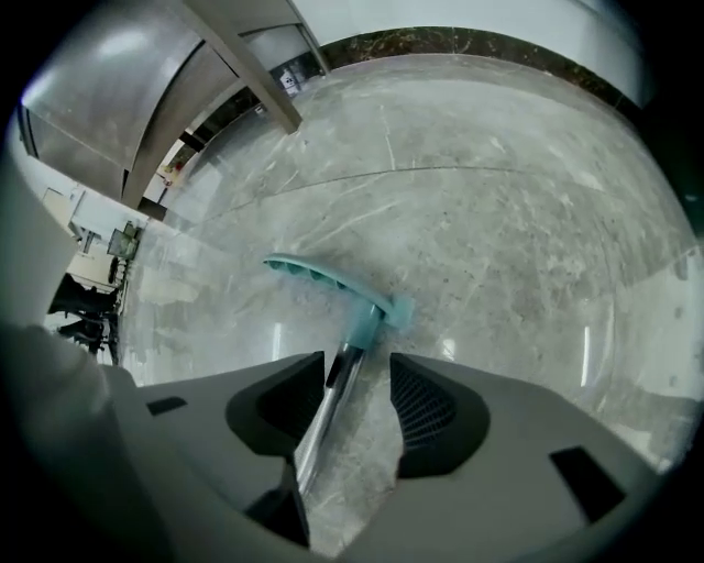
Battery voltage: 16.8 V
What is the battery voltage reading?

The battery voltage reads 16.8 V.

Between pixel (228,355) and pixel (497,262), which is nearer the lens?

pixel (497,262)

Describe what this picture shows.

A wide-angle view past two gripper jaws shows a teal-headed tool with a shiny metallic handle above a glossy grey floor, with furniture and a white wall in the background.

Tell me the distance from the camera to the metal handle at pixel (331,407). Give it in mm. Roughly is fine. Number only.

99

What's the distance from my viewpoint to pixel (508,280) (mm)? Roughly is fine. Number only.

100

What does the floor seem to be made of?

The floor seems to be made of polished stone or marble-look tile.

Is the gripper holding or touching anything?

The shiny handle of a teal-headed tool is between the gripper's jaws, but it isn't clear whether they are touching it.

